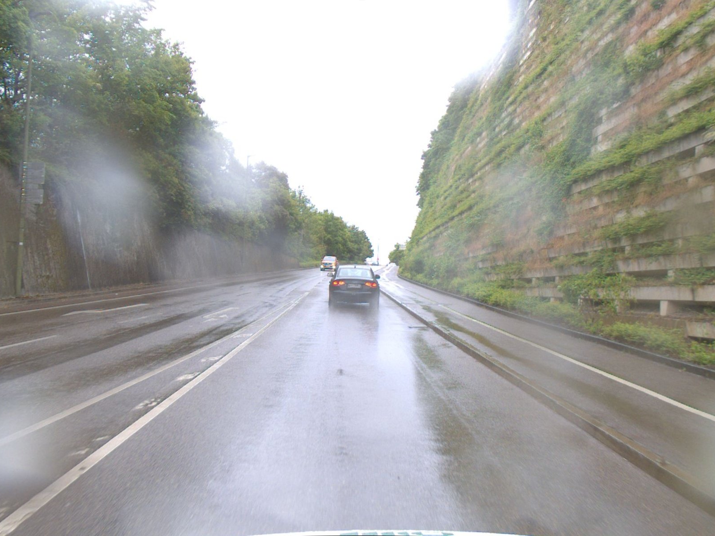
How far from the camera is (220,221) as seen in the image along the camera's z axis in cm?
4462

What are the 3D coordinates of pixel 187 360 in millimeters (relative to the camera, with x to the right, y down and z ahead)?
(-2592, 1344, 10986)

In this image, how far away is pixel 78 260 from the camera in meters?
25.1

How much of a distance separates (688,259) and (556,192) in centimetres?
885

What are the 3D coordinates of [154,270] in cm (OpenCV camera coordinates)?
(-912, 11, 3247)

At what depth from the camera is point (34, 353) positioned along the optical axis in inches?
451

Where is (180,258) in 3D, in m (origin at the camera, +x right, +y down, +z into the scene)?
(-8.97, -0.44, 36.60)

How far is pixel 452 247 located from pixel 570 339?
25.2 metres

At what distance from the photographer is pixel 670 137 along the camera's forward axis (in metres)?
15.5

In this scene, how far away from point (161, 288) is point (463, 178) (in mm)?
22960

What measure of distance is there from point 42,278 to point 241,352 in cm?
1279

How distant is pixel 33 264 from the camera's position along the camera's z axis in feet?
72.0

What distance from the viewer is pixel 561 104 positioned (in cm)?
2615

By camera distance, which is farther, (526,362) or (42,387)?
(526,362)

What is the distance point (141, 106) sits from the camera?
31991mm

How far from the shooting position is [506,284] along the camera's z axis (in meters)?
26.9

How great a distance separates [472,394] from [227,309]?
46.9 ft

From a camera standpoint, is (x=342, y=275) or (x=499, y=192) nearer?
(x=342, y=275)

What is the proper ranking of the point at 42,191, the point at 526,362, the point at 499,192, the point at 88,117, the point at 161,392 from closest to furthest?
the point at 161,392
the point at 526,362
the point at 42,191
the point at 88,117
the point at 499,192

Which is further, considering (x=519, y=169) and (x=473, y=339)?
(x=519, y=169)

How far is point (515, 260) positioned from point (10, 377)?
67.6 ft

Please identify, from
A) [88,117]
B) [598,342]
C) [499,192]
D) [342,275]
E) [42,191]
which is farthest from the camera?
[499,192]

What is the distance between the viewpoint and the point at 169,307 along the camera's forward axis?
70.9 ft
